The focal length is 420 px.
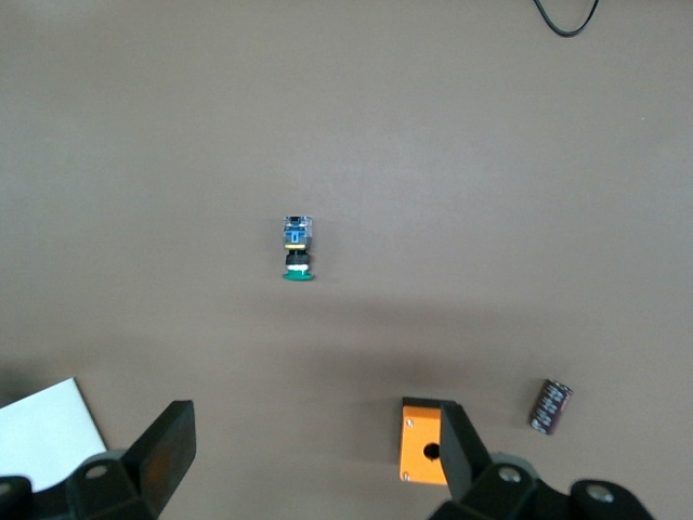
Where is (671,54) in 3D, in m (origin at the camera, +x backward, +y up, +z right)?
(-0.490, 0.244, 0.380)

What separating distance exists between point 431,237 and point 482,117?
160 millimetres

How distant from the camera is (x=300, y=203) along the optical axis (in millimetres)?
539

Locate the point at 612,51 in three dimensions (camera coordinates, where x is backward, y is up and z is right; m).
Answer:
(-0.495, 0.251, 0.314)

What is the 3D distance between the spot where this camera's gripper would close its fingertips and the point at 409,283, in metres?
0.383

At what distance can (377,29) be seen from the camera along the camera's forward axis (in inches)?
20.32

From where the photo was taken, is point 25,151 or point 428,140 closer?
point 428,140

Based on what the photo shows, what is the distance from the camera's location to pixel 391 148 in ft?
1.722

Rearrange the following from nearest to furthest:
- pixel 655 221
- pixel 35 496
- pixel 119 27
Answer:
pixel 35 496
pixel 655 221
pixel 119 27

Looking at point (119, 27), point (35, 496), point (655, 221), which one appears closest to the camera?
point (35, 496)

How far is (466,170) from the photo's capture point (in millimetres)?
519

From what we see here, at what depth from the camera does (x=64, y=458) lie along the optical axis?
1.718 ft

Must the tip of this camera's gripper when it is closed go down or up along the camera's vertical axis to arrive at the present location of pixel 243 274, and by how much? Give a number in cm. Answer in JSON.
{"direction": "up", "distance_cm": 4.3}

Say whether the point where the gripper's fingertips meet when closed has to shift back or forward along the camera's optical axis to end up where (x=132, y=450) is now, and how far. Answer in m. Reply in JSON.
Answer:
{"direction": "back", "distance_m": 0.047}

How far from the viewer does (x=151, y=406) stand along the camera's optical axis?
0.577 metres

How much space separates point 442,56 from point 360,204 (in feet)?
0.677

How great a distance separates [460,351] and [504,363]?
0.186 feet

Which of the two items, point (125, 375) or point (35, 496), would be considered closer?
point (35, 496)

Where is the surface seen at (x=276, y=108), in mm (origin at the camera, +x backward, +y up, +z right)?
(-533, 195, -93)

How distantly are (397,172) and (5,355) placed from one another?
604mm

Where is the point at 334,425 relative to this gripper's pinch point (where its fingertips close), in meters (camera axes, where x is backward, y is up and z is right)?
(-0.394, -0.158, -0.009)

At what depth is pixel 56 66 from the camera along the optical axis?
55.3 cm

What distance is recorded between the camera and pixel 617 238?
510 millimetres

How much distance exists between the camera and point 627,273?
51.2 centimetres

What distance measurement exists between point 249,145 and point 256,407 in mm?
348

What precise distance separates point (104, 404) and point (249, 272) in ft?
0.934

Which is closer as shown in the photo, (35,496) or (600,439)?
(35,496)
